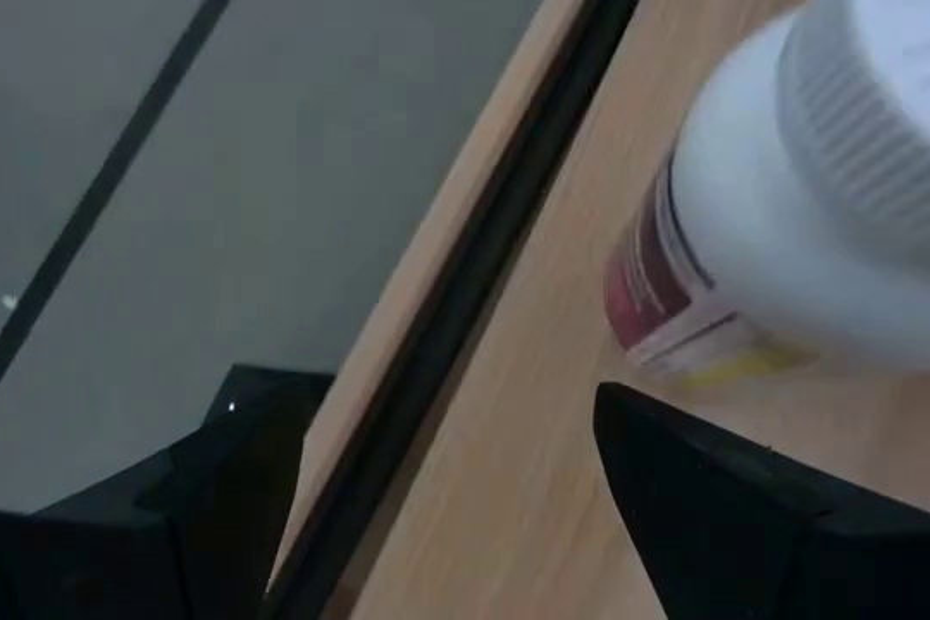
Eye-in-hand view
Could you tell me the side and height adjustment to line the gripper up with the bigger white bottle at column 820, row 190? In mm, please. Answer: Right: 50 mm, up: 45 mm
Tell me the distance from the viewpoint to the bigger white bottle at column 820, row 190. In mm, please. Answer: 80 mm
